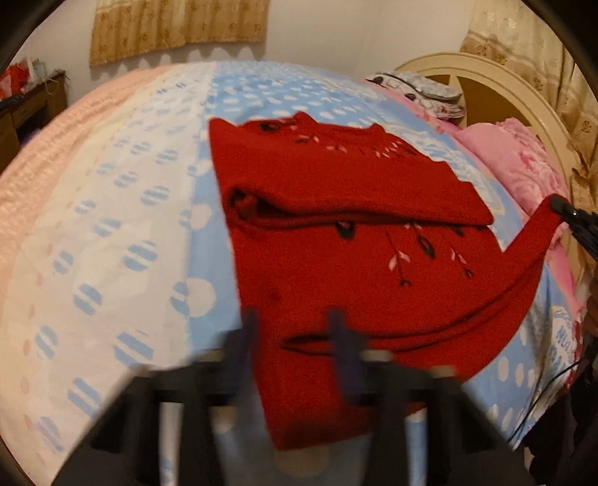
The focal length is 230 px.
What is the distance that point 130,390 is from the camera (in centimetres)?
5.6

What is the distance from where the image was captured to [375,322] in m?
0.141

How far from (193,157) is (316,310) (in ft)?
0.694

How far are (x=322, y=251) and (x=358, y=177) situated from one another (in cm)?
10.5

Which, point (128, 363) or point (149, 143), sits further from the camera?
point (149, 143)

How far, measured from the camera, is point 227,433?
0.092m

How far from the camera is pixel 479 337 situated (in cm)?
14.4

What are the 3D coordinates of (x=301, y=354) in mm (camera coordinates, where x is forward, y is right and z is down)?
(120, 5, 56)

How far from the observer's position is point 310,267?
15.6 cm

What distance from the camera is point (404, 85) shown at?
35.83 inches

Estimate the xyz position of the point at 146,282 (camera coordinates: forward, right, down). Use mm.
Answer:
(134, -100, 19)

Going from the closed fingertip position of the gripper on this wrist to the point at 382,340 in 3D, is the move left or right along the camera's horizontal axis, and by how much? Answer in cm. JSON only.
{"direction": "right", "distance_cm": 5.9}

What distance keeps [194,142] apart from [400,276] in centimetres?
27.3

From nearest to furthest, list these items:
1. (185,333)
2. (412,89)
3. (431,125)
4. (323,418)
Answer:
1. (323,418)
2. (185,333)
3. (431,125)
4. (412,89)

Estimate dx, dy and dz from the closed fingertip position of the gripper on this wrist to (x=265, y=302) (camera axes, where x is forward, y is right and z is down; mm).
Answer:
(3, -15, -6)

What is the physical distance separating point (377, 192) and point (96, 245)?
10.42 inches

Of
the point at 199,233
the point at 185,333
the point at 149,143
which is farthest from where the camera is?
the point at 149,143

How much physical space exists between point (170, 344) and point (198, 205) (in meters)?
0.118

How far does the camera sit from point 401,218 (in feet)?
0.684

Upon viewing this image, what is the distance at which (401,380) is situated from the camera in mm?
64

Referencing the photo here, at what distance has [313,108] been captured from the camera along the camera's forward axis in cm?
38.9

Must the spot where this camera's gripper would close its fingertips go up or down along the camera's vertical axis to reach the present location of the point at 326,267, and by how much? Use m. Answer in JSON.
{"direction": "up", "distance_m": 0.026}

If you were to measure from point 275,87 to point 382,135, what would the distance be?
33.1 centimetres

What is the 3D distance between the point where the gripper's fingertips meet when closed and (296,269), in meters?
0.034

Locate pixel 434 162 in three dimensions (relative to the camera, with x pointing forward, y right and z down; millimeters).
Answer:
(332, 259, -169)

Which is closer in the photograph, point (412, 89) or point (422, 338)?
point (422, 338)

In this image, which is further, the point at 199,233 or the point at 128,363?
the point at 199,233
